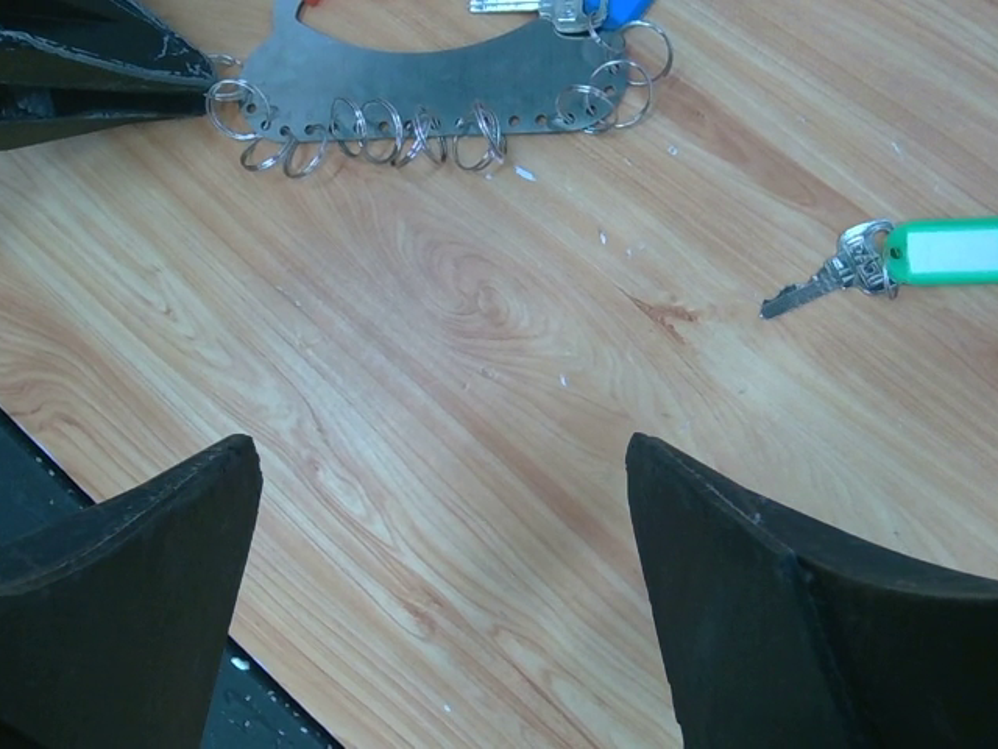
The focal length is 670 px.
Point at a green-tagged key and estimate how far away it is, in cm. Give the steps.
Pixel: (958, 250)
Edges: (962, 218), (964, 283)
Size in pixels = sqrt((964 - 962)^2 + (283 - 218)^2) = 65 px
Physical size: about 2.2 cm
Distance from the camera = focal length * physical size / size in pixels = 670 * 2.2 / 65 = 22.7 cm
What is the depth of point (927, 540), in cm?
22.4
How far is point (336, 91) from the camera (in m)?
0.261
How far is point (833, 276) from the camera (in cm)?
23.1
